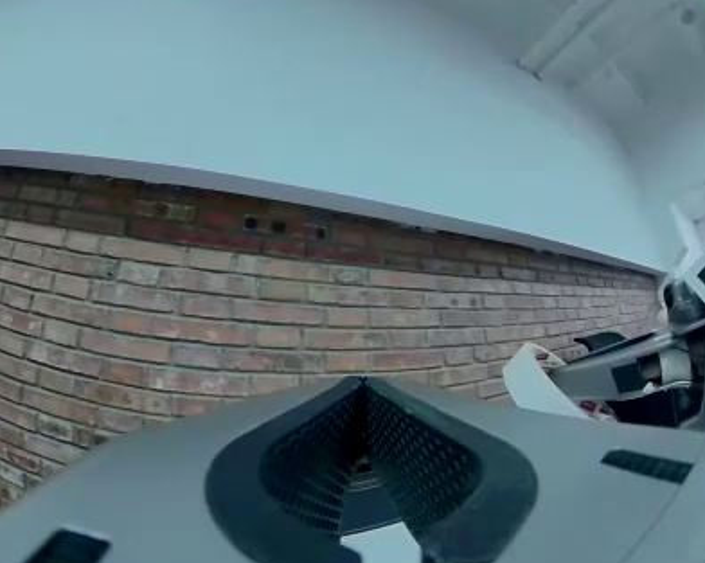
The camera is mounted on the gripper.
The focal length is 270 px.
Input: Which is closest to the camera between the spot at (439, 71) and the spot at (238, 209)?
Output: The spot at (238, 209).
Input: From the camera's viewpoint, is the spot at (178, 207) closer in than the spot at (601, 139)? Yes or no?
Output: Yes
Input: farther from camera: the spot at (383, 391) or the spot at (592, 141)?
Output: The spot at (592, 141), I'd say.
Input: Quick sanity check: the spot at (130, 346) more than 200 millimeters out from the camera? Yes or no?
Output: Yes
